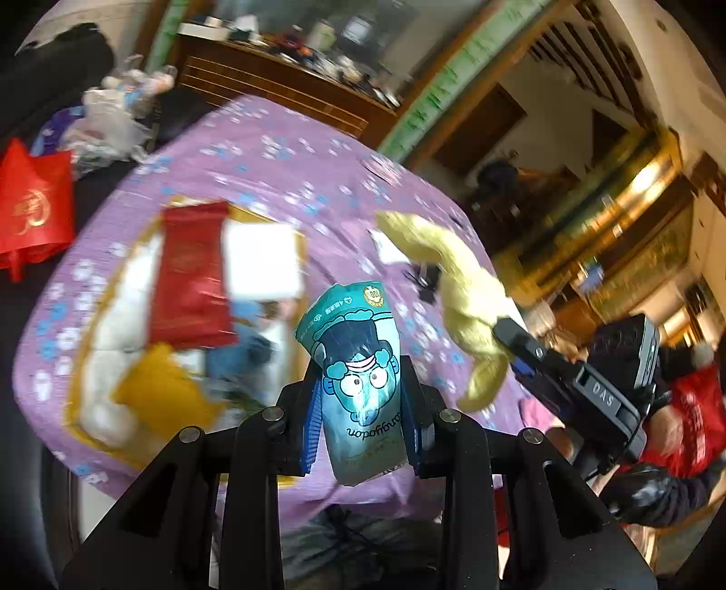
depth at pixel column 460, row 277 (metres)	0.19
pixel column 539, row 112 depth (from camera) (metres)	3.22
front-most of pixel column 536, row 99, pixel column 589, row 280	pixel column 589, row 280
pixel column 501, row 162 camera depth (metres)	2.83
less depth (pixel column 422, row 432 vs pixel column 559, row 109)	pixel column 422, row 432
